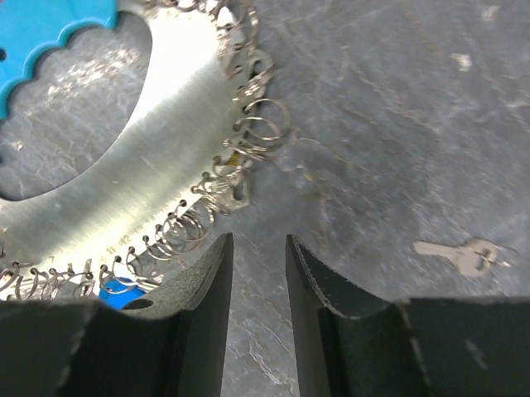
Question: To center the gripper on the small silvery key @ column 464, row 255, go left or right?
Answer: right

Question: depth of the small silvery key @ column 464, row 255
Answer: approx. 19.7 cm

